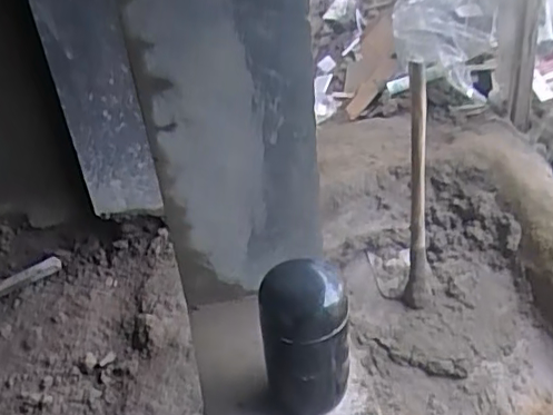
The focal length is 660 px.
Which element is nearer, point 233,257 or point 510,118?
point 233,257

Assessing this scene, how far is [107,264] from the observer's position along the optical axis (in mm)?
1857

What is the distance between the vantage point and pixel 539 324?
1.618m

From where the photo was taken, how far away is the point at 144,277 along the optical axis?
1756mm

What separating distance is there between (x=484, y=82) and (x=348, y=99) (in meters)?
0.463

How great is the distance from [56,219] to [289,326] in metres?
1.475

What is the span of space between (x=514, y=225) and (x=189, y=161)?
1.437 meters

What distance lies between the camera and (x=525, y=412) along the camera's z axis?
4.993 ft

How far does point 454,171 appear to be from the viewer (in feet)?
6.360

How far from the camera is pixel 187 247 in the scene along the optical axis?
59.9 centimetres

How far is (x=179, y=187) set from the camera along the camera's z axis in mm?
555

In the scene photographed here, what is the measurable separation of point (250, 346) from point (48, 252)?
1395mm

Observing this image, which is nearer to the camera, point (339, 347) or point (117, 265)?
point (339, 347)

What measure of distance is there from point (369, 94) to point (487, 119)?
407mm

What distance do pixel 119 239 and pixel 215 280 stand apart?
1.286 meters

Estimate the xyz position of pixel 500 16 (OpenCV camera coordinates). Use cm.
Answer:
(66.0, -56.6, 198.2)

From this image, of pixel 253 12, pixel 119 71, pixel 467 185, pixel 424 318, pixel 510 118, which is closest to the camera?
pixel 253 12

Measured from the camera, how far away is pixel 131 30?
46.5 cm

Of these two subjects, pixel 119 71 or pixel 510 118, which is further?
pixel 510 118

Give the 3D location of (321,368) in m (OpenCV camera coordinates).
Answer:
(0.033, 0.119, 0.485)

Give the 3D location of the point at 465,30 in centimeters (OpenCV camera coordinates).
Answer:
(59.6, -55.8, 210.7)

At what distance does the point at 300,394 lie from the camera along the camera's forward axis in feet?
1.661

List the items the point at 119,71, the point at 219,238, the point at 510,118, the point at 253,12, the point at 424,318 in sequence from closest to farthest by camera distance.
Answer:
the point at 253,12, the point at 219,238, the point at 119,71, the point at 424,318, the point at 510,118
